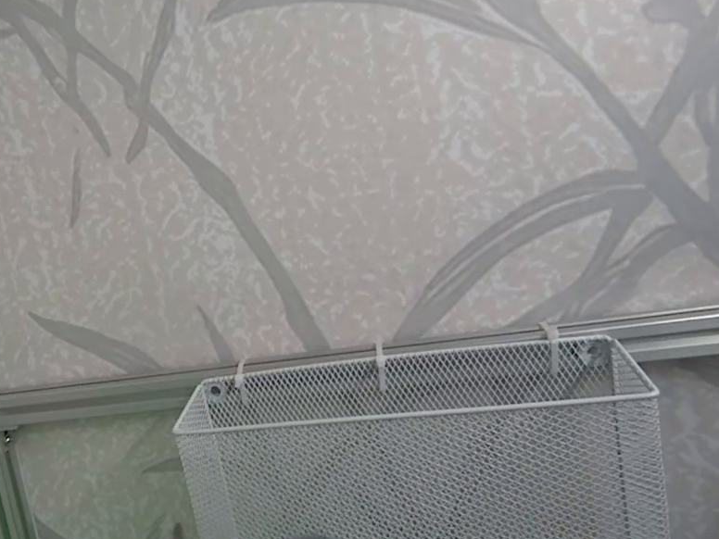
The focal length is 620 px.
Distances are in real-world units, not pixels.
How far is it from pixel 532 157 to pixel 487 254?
82mm

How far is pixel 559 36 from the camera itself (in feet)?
1.79

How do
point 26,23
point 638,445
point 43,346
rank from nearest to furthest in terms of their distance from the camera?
point 638,445 < point 26,23 < point 43,346

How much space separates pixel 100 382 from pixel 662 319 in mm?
496

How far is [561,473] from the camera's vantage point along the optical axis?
498mm

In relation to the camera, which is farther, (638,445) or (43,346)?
(43,346)

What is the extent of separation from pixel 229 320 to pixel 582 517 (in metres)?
0.31

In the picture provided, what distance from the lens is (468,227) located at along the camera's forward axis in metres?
0.58

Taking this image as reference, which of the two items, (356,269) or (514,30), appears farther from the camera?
(356,269)

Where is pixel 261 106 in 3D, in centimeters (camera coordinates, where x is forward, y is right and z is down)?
(56.0, -9.1, -13.9)

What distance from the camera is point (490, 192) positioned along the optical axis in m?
0.57

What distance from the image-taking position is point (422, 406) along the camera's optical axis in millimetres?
580

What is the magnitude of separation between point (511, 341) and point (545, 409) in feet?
0.33

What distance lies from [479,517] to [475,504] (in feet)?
0.04

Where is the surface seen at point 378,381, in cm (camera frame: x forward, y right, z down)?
(57.3, 1.0, 9.0)

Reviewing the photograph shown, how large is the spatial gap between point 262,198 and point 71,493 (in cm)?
37.6

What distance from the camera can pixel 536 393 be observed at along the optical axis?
57.1 cm

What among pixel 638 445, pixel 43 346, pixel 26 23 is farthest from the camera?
pixel 43 346

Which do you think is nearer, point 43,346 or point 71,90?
point 71,90

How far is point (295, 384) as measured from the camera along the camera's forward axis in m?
0.58

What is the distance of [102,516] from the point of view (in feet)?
2.13

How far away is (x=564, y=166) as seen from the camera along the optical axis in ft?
1.86

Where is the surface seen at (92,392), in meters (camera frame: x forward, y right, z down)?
(0.596, -0.271, 0.118)
